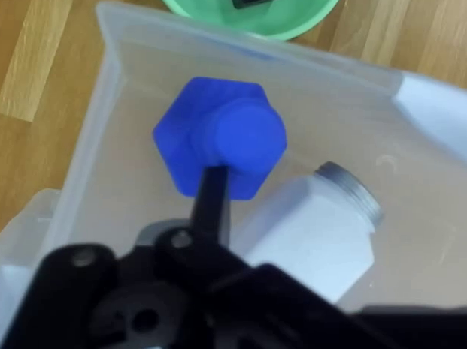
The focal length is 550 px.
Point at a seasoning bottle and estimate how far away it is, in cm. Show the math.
Pixel: (316, 230)
Edges: (273, 194), (358, 278)
Apparent span = sqrt((358 - 273)^2 + (278 - 194)^2) = 120 px
Physical span ≈ 4.2 cm
Distance = focal length * physical span / apparent span = 550 * 4.2 / 120 = 19.2 cm
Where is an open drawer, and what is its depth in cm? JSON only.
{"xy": [444, 246], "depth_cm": 24.6}
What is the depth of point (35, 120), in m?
0.41
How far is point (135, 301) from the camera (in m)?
0.11
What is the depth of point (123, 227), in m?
0.21
